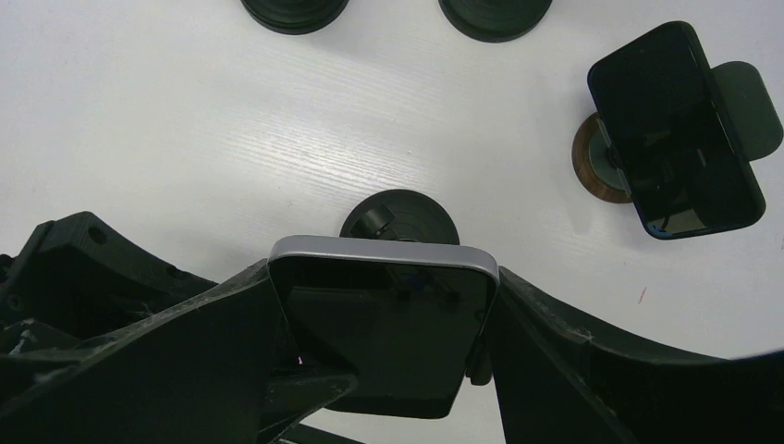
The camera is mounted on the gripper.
(1) Estimate the camera's range to the low stand located at <739, 79>.
(A) 10.1 inches (B) 20.8 inches (C) 42.8 inches (D) 88.1 inches
Solution: (A) 10.1 inches
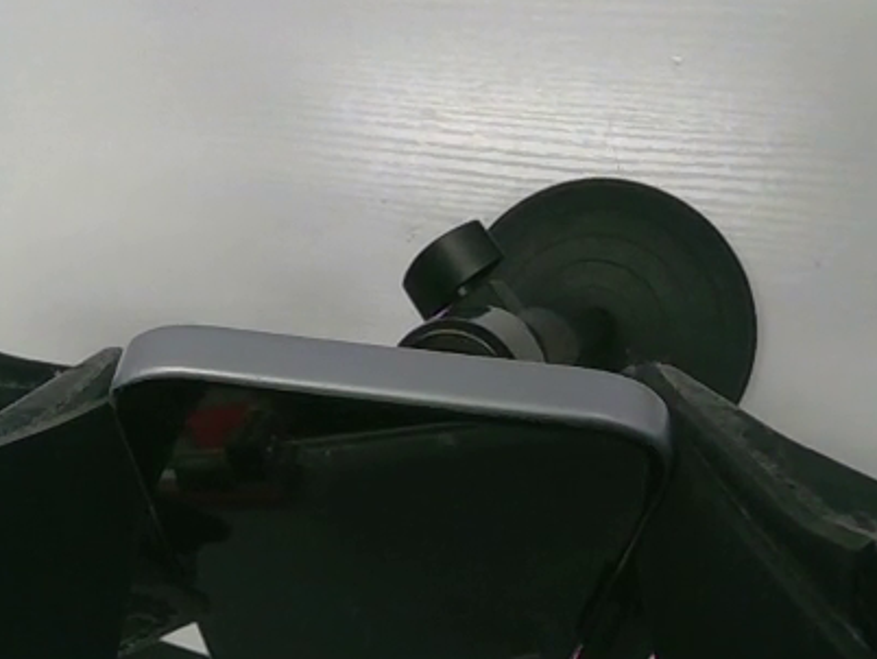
(2) Estimate the camera's range to the black base plate located at <609, 247>.
(A) 9.7 inches (B) 13.8 inches (C) 19.8 inches (D) 6.8 inches
Solution: (B) 13.8 inches
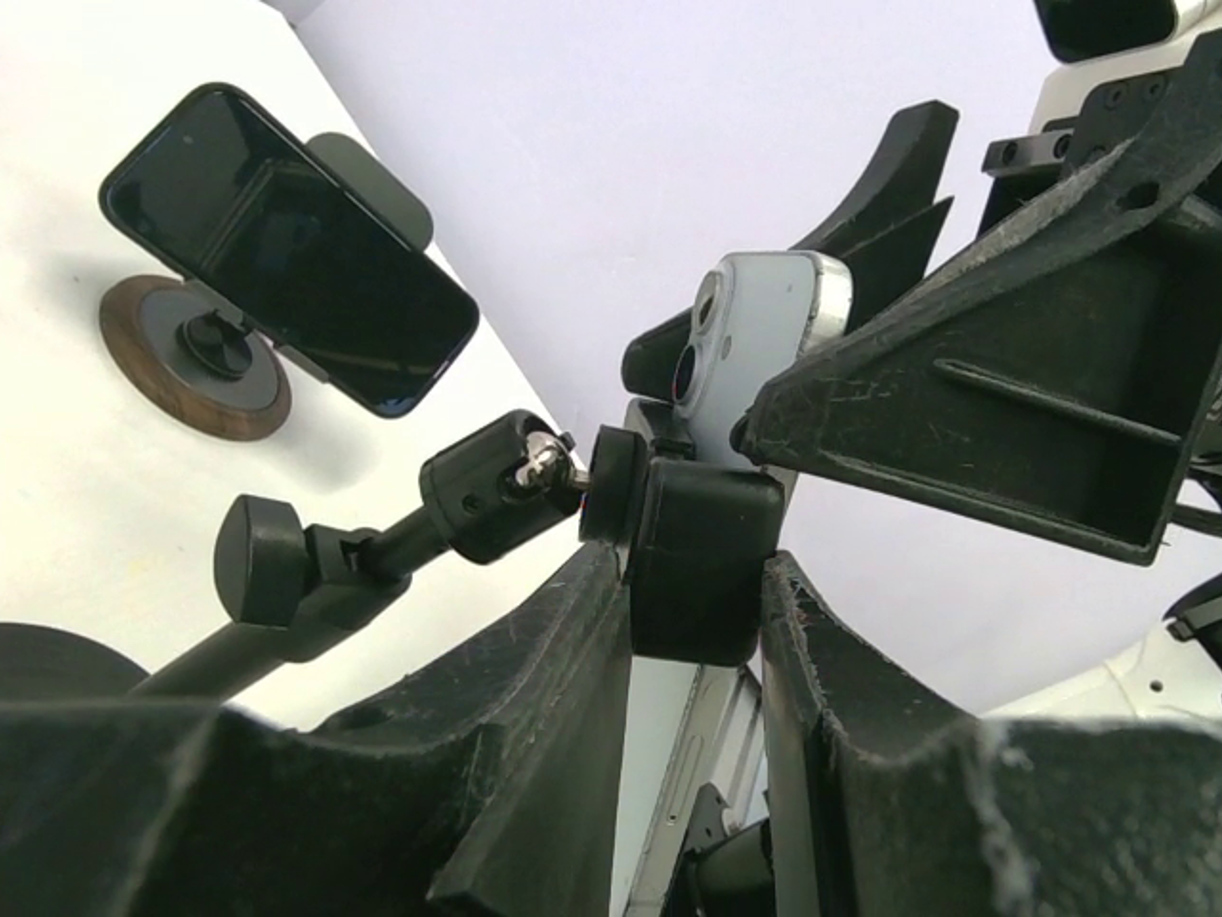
(3) Estimate the camera's range to the black phone.
(A) 13.3 inches (B) 25.5 inches
Solution: (A) 13.3 inches
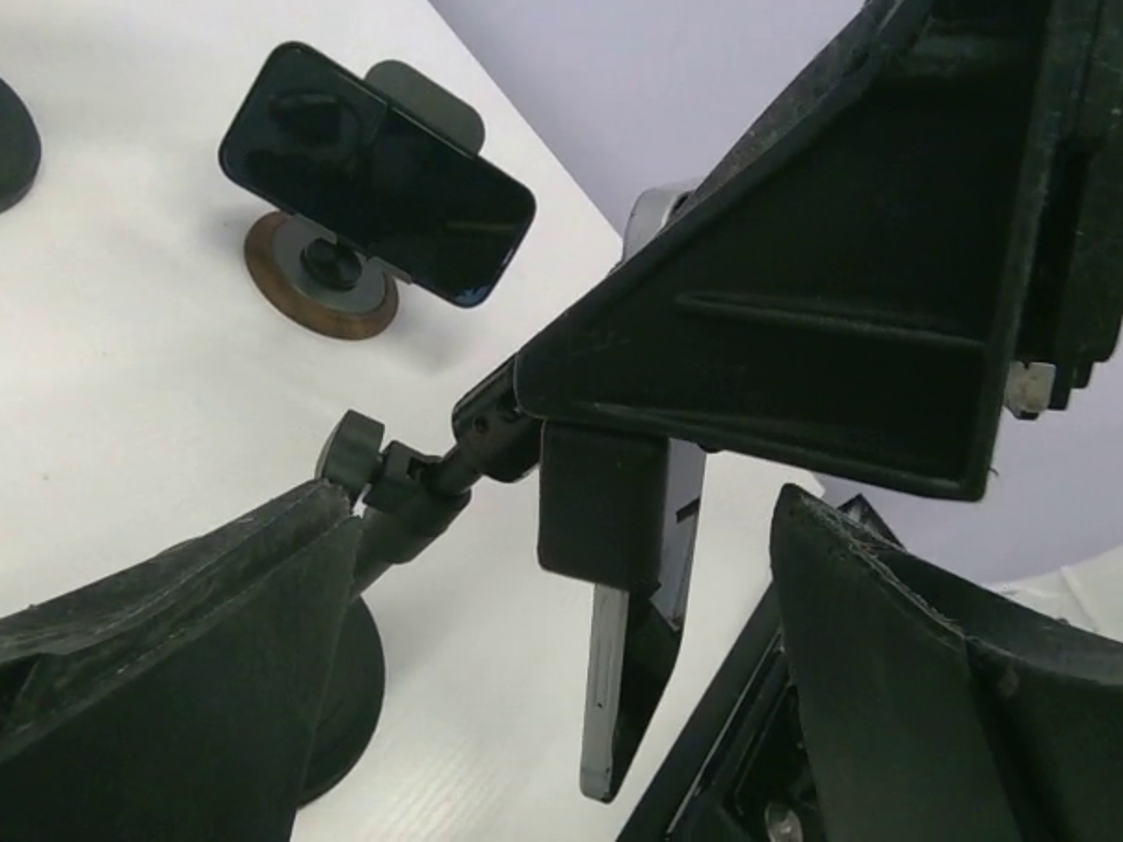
(4) Estimate the camera's range to the dark phone.
(A) 15.6 inches (B) 8.9 inches (C) 5.1 inches
Solution: (A) 15.6 inches
